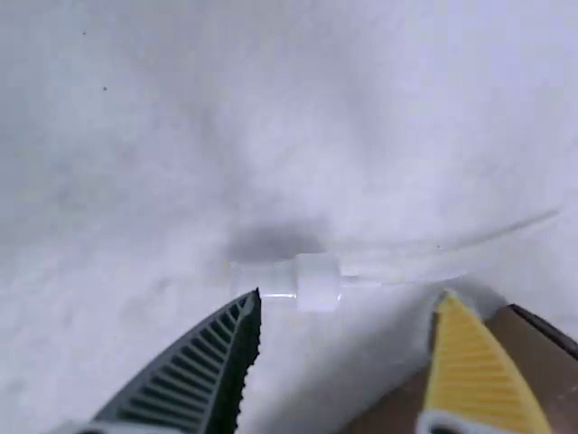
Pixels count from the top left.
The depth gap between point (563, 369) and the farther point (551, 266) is 0.041 meters.
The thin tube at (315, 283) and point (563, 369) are 0.097 meters apart.
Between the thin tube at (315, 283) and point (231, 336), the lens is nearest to point (231, 336).
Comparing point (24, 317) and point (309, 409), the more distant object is point (309, 409).
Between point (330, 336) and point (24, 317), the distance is 0.128 meters.
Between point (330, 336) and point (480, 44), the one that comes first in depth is point (480, 44).
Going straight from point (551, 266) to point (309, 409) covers 0.133 meters.
